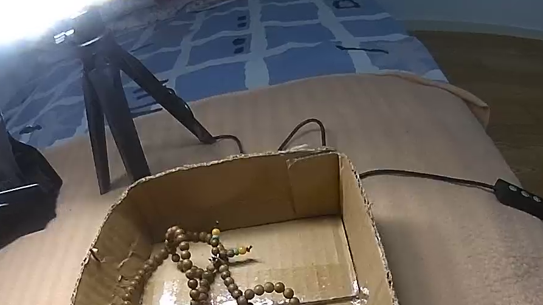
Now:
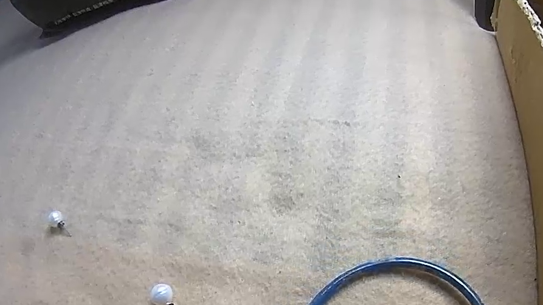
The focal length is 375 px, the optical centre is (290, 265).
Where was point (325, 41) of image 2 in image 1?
[54, 296]
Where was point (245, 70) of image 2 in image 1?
out of view
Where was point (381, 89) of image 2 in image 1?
out of view
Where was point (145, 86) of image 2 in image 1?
out of view
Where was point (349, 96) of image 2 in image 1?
out of view
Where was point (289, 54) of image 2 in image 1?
out of view
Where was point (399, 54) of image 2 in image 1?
hidden
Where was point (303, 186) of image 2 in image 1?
out of view
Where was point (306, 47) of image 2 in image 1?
[44, 304]
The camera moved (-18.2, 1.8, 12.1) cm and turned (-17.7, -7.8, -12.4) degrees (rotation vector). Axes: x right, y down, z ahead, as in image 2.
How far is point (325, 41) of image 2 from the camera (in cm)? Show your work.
Same point in image 1: (54, 296)
Lens distortion: too large to triangulate
Depth ≈ 17.9 cm
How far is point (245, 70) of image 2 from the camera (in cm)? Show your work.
Same point in image 1: out of view, so can't triangulate
Depth ≈ 17.8 cm
